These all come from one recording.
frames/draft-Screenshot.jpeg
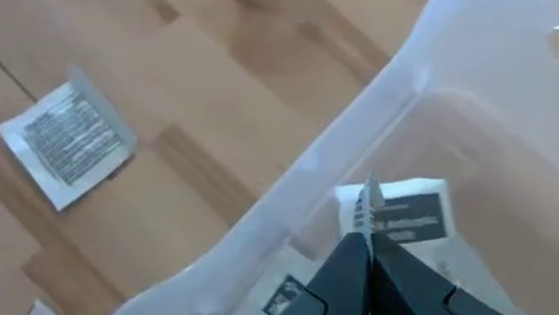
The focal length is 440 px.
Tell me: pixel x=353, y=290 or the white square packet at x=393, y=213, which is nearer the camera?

pixel x=353, y=290

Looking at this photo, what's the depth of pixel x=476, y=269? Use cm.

17.2

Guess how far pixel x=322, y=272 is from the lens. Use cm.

8.1

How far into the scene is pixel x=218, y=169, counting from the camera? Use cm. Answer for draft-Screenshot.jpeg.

22.1

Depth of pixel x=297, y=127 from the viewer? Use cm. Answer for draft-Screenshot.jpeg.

22.2

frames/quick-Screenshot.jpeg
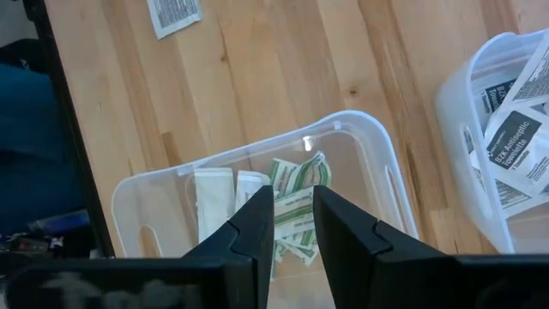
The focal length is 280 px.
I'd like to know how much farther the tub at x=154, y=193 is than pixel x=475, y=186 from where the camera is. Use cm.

10.9

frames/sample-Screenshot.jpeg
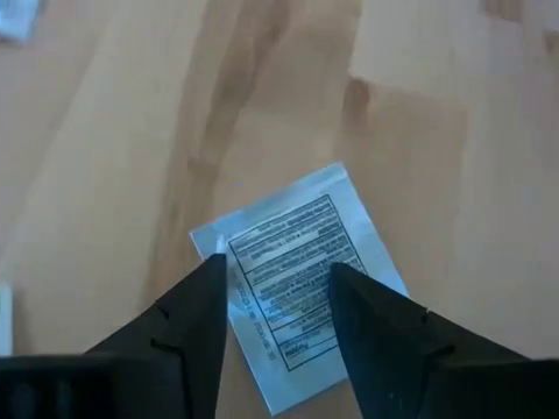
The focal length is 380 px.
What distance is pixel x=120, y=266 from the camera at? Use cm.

9.8

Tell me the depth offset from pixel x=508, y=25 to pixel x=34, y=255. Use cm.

-4.3

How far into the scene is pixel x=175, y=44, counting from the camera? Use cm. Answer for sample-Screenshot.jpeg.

11.8

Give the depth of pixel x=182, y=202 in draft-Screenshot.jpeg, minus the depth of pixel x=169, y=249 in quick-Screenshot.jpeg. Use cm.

-6.9

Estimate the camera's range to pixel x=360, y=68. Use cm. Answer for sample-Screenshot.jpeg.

12.5

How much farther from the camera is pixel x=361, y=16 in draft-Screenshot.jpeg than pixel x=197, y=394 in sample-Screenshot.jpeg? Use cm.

16.5

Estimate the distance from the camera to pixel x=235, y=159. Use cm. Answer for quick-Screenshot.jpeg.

26.0

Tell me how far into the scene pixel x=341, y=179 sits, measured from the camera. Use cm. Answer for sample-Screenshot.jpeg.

11.2

